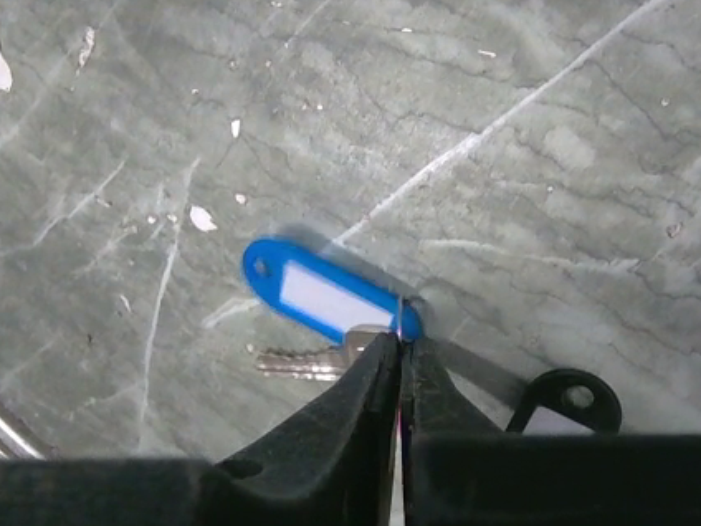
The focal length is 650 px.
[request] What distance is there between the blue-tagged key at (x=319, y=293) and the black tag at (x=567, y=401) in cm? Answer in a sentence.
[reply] The segment joining the blue-tagged key at (x=319, y=293) and the black tag at (x=567, y=401) has a length of 6.3 centimetres.
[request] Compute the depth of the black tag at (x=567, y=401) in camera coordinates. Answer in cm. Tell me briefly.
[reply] The depth of the black tag at (x=567, y=401) is 14.0 centimetres.
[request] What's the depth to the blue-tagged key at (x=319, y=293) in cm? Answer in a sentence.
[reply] The z-distance from the camera to the blue-tagged key at (x=319, y=293) is 15.9 centimetres.
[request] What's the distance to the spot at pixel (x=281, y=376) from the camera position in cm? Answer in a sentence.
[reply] From the viewpoint of this photo, the spot at pixel (x=281, y=376) is 18.4 centimetres away.
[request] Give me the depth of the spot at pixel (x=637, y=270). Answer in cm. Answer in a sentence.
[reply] By my estimate, the spot at pixel (x=637, y=270) is 12.4 centimetres from the camera.
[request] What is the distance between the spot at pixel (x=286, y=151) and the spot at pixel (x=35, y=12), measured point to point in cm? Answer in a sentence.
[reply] distance from the spot at pixel (x=286, y=151) to the spot at pixel (x=35, y=12) is roughly 8.2 centimetres
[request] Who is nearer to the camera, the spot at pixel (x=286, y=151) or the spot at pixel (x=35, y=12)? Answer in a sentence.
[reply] Looking at the spot at pixel (x=286, y=151) and the spot at pixel (x=35, y=12), the camera sits closer to the spot at pixel (x=286, y=151).
